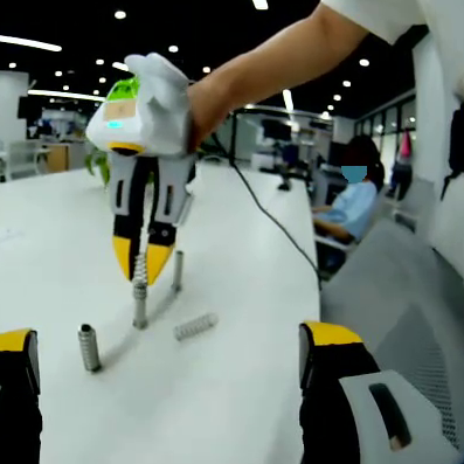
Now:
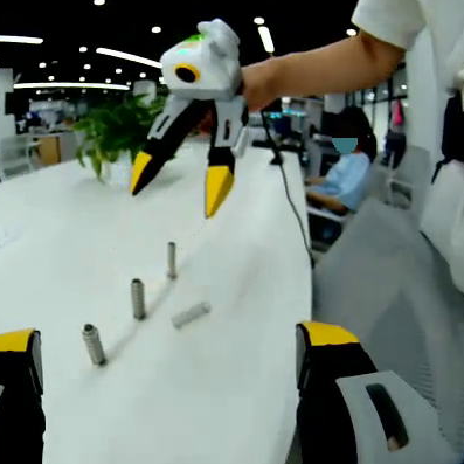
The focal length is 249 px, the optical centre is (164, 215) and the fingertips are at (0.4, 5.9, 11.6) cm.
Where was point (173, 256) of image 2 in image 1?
[180, 265]
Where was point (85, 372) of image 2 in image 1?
[79, 376]
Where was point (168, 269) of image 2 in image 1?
[174, 278]
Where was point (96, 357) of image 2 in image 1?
[90, 362]
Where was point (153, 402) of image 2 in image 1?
[150, 414]
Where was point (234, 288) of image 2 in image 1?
[240, 303]
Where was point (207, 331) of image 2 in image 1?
[211, 345]
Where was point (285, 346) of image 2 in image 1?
[289, 357]
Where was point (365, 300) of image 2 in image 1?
[375, 318]
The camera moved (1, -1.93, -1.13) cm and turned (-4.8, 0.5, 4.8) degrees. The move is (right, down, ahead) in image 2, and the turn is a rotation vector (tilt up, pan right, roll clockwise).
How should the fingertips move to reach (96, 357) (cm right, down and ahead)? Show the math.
Same point in image 1: (90, 362)
Lens distortion: large, but it mostly cancels out here
Corrected for the turn = (90, 362) rotated by (4.8, -0.5, -4.8) degrees = (102, 341)
Parallax in y = 341 - 357 = -16 px
Pixels from centre = 341 - 215 = 126 px
Depth = (focal length * move down - pixels from centre * move ahead) / parallax = (249 * (-1.93) - 126 * (-1.13)) / (-16) = (-480.57 - (-142.38)) / (-16) = -338.19 / (-16) = 21.1 cm
Right of the camera: about -6.8 cm
Down from the camera: about 14.0 cm
Offset = (right, down, depth) - fingertips = (-6.8, 14.0, 21.1) - (0.4, 5.9, 11.6) = (-7.2, 8.1, 9.5) cm
If I closed now, would that point be between the fingertips? no
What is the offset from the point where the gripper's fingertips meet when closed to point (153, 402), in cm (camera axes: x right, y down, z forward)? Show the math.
Same point in image 1: (150, 414)
Lens distortion: too large to triangulate
Depth: about 18.2 cm
Right of the camera: about -1.0 cm
Down from the camera: about 17.4 cm
Offset = (right, down, depth) - fingertips = (-1.0, 17.4, 18.2) - (0.4, 5.9, 11.6) = (-1.4, 11.5, 6.6) cm
If I closed now, would that point be between the fingertips? no
